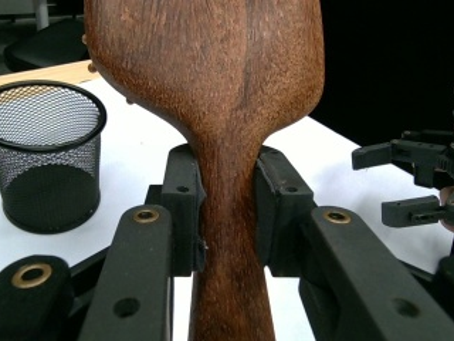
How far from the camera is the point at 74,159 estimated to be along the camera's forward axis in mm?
214

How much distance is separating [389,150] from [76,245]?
32.6 centimetres

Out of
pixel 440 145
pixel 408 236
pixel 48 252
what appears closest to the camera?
pixel 48 252

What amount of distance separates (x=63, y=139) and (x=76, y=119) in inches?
0.80

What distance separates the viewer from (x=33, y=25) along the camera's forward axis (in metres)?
1.871

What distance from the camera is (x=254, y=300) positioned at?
0.085 meters

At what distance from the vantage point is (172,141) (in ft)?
1.290

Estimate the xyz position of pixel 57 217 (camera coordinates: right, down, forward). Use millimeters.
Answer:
(-142, 40, 247)

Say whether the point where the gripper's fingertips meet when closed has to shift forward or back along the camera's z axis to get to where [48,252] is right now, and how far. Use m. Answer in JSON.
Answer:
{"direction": "forward", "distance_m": 0.127}

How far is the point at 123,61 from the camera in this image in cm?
8.9

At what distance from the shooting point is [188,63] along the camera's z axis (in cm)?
8.9

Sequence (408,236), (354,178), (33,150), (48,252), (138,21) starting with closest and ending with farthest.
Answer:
(138,21)
(33,150)
(48,252)
(408,236)
(354,178)

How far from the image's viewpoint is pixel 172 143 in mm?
388

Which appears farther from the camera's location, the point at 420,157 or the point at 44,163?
the point at 420,157

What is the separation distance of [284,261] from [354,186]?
39.0cm

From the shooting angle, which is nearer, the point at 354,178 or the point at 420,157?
the point at 420,157

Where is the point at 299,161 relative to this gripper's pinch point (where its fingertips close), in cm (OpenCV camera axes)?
(10.1, -2.0, 32.9)

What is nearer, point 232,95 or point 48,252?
point 232,95

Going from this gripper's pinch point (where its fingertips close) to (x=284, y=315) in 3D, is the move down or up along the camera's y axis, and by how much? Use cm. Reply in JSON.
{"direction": "down", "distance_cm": 11.6}

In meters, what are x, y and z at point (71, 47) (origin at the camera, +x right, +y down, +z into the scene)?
(-0.507, -0.401, 0.964)

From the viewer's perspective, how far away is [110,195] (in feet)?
0.990

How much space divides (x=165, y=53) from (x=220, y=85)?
0.062ft

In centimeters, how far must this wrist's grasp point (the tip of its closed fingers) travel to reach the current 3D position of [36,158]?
15.3

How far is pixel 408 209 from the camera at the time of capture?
26.0 centimetres

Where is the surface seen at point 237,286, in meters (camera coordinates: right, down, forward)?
(0.003, 0.032, 0.084)

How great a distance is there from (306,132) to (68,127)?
367 millimetres

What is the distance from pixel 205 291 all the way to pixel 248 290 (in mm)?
12
